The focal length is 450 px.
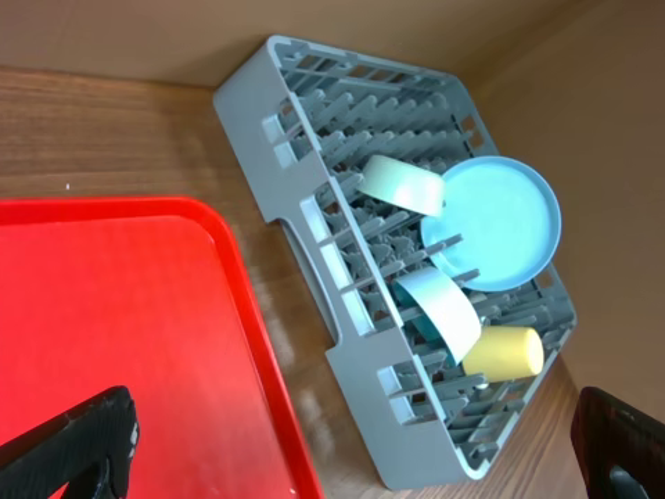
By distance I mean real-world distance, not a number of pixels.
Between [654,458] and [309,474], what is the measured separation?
373mm

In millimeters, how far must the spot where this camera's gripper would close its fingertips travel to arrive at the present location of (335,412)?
390

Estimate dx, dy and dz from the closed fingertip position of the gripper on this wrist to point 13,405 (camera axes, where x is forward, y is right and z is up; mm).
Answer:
(197, -206, -64)

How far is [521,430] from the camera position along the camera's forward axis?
0.683 metres

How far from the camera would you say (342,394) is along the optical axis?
1.559 ft

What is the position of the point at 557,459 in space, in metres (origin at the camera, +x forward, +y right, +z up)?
(0.722, 0.376, -0.350)

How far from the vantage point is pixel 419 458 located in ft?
1.413

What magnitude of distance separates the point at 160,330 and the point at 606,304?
77.7 cm

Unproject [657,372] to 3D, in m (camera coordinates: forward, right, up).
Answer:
(0.768, 0.585, -0.221)

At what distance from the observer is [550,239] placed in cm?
58.4

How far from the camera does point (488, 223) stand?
610 mm

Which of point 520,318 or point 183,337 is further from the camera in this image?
point 520,318

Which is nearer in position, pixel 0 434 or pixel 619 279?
pixel 0 434

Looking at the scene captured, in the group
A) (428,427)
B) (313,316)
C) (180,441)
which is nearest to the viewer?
(180,441)

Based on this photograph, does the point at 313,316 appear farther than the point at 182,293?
Yes

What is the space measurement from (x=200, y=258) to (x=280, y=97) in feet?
0.580

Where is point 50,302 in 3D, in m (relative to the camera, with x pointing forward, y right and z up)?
(0.328, -0.200, -0.038)

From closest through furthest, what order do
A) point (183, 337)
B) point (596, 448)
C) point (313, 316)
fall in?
point (596, 448) < point (183, 337) < point (313, 316)

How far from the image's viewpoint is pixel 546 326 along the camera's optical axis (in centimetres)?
74.6

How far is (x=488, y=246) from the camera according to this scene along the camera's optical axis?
61.0cm

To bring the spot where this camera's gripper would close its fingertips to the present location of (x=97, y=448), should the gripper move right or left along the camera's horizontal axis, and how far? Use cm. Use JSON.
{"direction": "left", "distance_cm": 4.7}

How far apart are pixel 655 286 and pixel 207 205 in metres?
0.757

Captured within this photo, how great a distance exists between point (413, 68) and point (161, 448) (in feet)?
1.941

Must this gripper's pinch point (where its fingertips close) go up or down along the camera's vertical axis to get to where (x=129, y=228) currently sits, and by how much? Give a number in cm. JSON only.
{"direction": "up", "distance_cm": 5.2}

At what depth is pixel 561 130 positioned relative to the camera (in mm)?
795

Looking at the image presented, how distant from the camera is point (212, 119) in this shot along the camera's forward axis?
503mm

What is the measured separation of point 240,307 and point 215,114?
0.734 ft
